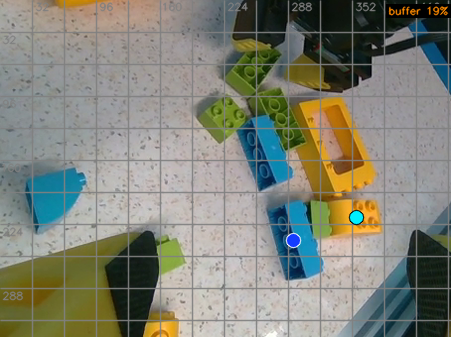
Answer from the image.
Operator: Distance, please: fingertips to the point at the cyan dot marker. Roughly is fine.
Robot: 286mm.
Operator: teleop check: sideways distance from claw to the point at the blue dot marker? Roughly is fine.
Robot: Right: 9mm.
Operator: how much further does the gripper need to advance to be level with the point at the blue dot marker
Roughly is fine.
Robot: 178mm.
